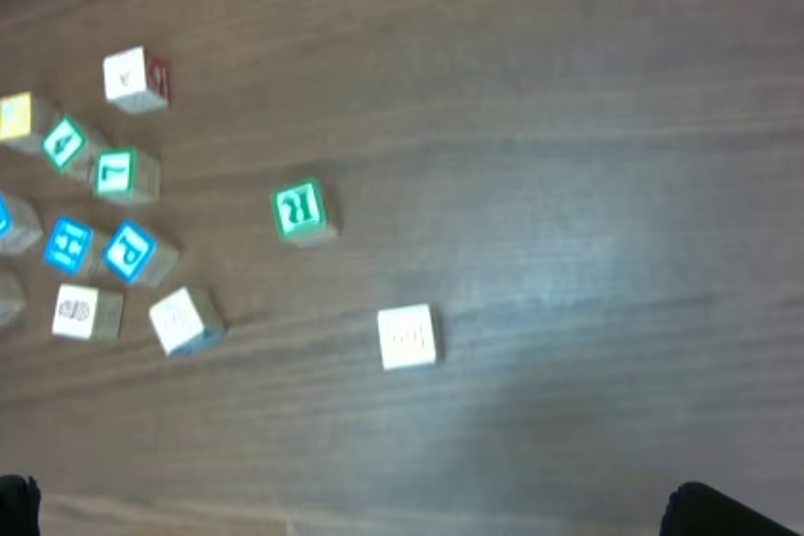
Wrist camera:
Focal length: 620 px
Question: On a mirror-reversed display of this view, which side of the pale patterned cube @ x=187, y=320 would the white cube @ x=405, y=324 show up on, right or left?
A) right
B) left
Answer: B

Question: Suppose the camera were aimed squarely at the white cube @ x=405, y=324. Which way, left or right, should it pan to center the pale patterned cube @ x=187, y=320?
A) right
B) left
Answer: B

